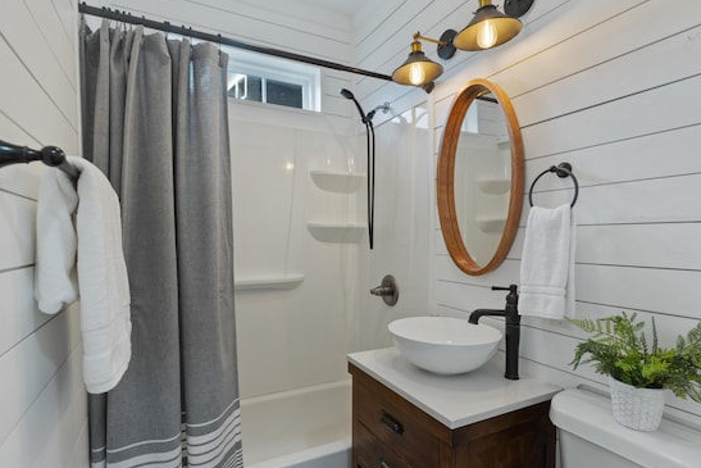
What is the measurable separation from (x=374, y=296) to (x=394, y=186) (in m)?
0.68

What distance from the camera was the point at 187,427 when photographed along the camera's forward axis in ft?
4.11

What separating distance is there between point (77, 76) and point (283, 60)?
125cm

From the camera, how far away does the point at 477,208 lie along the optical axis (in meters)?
1.46

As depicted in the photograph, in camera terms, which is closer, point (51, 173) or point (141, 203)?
point (51, 173)

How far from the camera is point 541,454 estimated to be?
43.0 inches

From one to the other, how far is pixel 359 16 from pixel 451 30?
952 millimetres

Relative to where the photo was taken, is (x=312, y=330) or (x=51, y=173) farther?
(x=312, y=330)

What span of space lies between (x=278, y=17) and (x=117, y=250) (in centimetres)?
187

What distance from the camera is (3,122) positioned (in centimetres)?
57

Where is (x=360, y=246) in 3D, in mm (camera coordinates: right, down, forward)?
(66, 85, 2310)

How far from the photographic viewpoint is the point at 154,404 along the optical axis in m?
1.20

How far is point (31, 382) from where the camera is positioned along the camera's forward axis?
665mm

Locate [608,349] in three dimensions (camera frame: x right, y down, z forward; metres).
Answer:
(0.61, 0.28, 0.85)

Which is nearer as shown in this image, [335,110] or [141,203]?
[141,203]

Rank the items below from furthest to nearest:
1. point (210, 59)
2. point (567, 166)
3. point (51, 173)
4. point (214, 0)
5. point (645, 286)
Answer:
1. point (214, 0)
2. point (210, 59)
3. point (567, 166)
4. point (645, 286)
5. point (51, 173)

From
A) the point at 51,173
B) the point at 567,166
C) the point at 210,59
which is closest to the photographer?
the point at 51,173

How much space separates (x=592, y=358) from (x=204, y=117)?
1428mm

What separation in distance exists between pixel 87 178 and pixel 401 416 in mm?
1056

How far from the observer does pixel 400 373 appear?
1228 mm

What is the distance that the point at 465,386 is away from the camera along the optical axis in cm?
114

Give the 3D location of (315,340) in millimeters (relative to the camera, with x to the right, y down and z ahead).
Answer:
(-220, 673, 2236)

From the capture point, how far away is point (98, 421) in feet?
3.72
